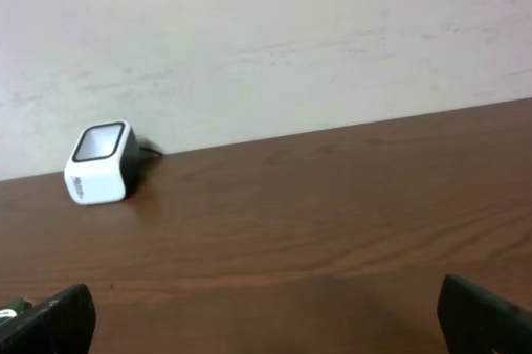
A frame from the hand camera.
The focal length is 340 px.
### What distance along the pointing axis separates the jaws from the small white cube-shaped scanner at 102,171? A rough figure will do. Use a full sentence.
The fingertips would draw even with the small white cube-shaped scanner at 102,171 after a forward move of 37cm.

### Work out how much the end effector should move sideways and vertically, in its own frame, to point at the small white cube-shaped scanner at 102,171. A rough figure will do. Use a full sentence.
The alignment correction needed for the small white cube-shaped scanner at 102,171 in gripper coordinates is 22cm to the left and 11cm down.

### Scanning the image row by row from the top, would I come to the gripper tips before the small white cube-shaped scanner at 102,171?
No.

